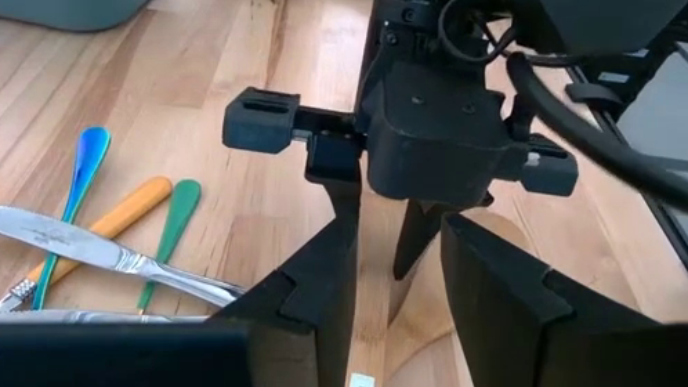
[request] After a horizontal flip of the picture, would the silver knife at x=32, y=228 sit further to the left or right than the cutlery at x=155, y=190?
[reply] right
[request] Someone behind the camera is looking at the silver knife at x=32, y=228. Which way should they turn their head to see the cutlery at x=155, y=190, right or left?
[reply] right
